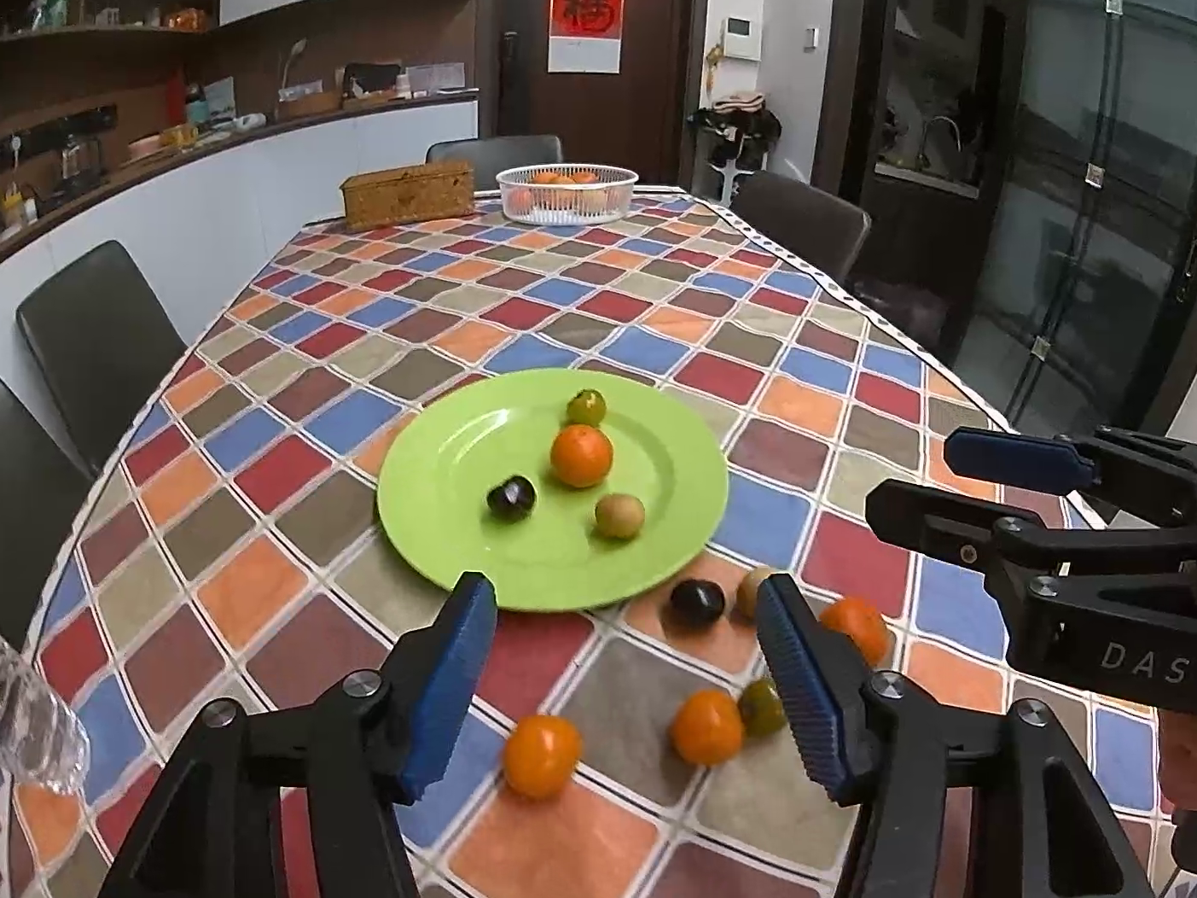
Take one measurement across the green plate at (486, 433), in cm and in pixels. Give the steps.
Physical span ≈ 21.6 cm
Edge pixels: (378, 489), (727, 489)
Span in the image = 727 − 378 = 349 px
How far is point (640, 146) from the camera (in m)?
2.229
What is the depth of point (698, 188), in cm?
221.6
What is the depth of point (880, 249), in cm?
200.4
